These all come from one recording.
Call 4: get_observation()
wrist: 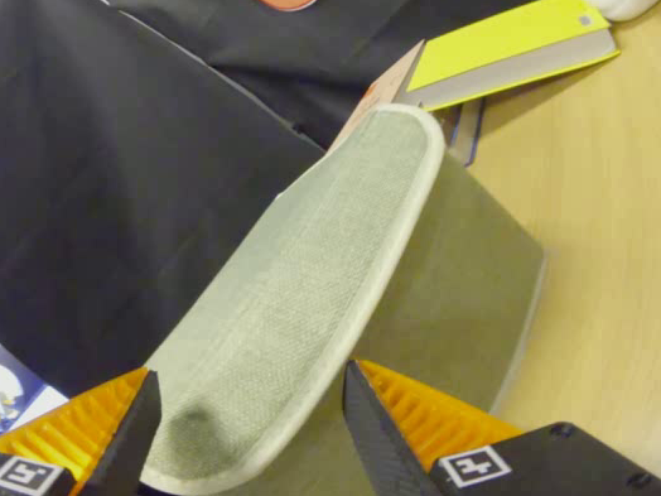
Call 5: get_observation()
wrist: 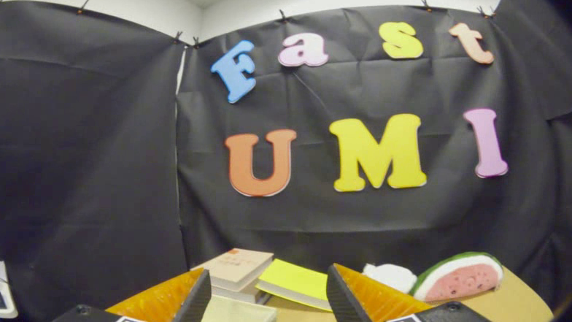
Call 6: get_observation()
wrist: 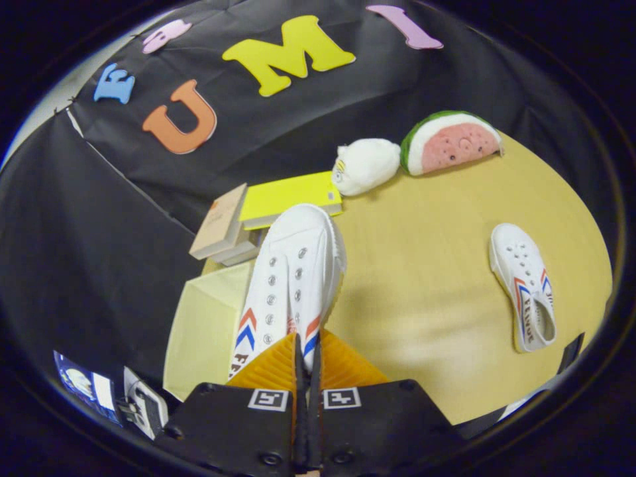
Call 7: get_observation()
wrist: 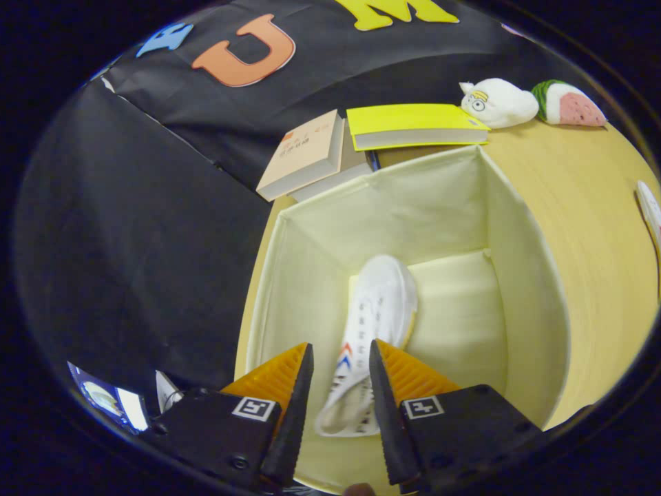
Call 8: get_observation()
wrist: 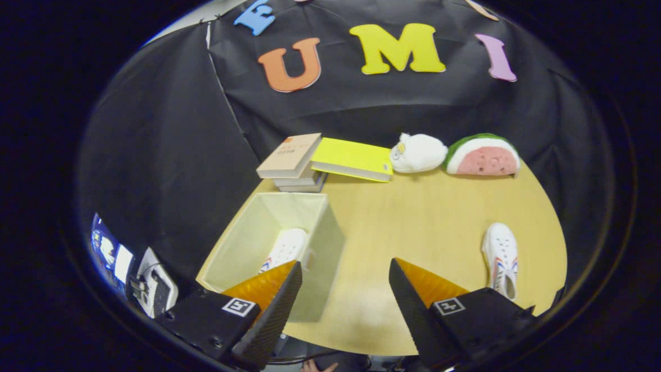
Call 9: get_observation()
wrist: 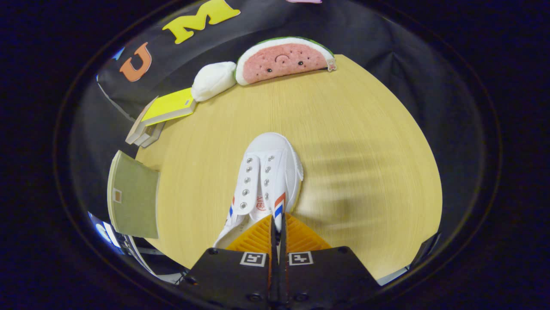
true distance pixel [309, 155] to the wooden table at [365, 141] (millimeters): 96
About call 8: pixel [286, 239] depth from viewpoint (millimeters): 440
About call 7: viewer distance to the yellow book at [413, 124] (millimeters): 313
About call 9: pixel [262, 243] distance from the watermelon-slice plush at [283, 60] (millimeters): 411
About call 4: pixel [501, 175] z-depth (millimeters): 432
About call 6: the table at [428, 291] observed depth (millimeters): 311
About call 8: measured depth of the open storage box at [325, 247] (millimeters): 322
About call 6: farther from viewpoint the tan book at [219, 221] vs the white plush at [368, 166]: tan book
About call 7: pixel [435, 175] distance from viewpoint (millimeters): 157
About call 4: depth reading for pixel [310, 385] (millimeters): 137
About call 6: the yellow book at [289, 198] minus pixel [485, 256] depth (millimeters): 255
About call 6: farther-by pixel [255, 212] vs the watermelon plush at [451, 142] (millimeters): 151
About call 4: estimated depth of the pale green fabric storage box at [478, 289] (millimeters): 223
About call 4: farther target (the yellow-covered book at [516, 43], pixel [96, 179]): pixel [96, 179]
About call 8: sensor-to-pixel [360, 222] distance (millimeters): 469
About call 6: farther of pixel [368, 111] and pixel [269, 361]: pixel [368, 111]
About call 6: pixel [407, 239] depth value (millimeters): 399
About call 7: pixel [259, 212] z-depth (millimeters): 880
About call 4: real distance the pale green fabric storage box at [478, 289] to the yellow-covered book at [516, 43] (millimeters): 361
